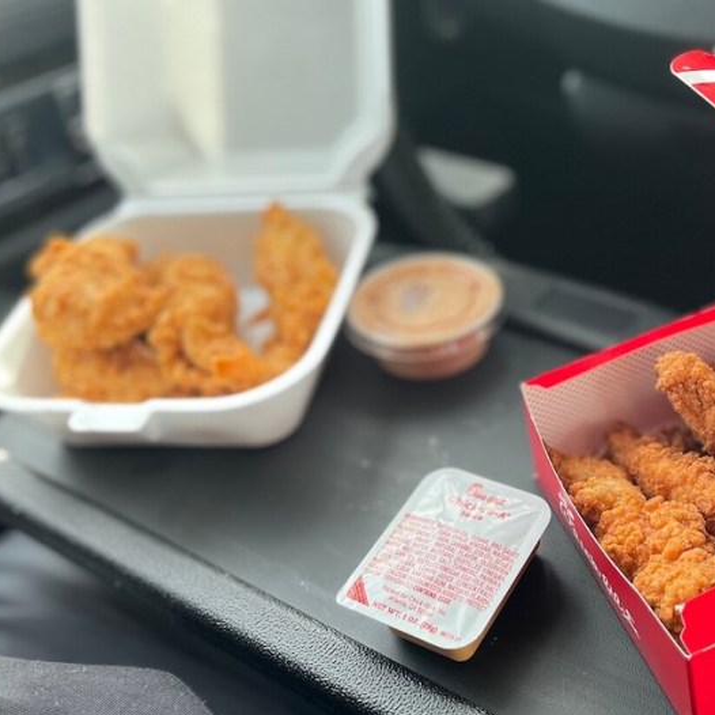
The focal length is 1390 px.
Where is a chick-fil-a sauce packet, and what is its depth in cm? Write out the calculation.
Location: (449, 560)
Opposite edges: (382, 621), (521, 491)
Size in the image = sqrt((521 - 382)**2 + (621 - 491)**2) = 190 px
True size ~ 6.7 cm
Distance from the camera = focal length * true size / size in the image = 1390 * 6.7 / 190 = 49.0 cm
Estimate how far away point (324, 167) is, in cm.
69.3
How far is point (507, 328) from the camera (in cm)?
64.0
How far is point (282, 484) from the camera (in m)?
0.570
